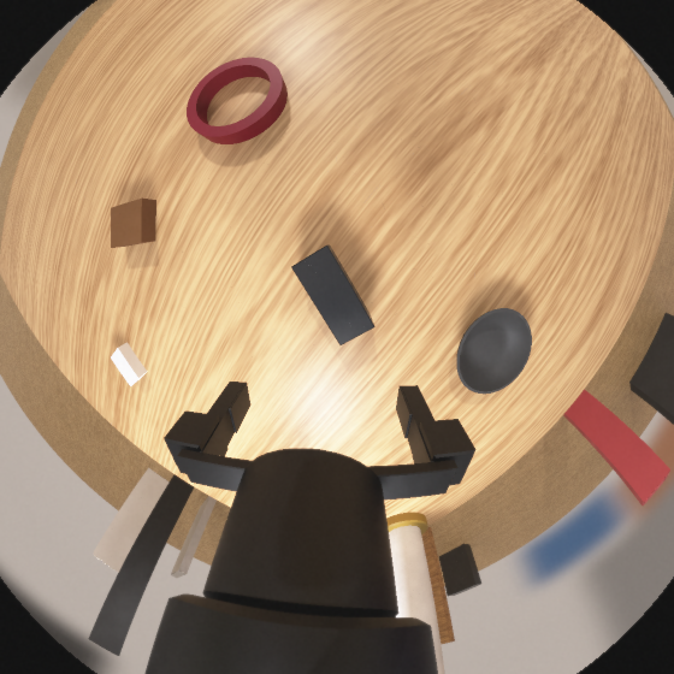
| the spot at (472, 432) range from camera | 0.29 m |
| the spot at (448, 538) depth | 1.87 m |
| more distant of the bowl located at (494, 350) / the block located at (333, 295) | the bowl |
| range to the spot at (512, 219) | 0.20 m |
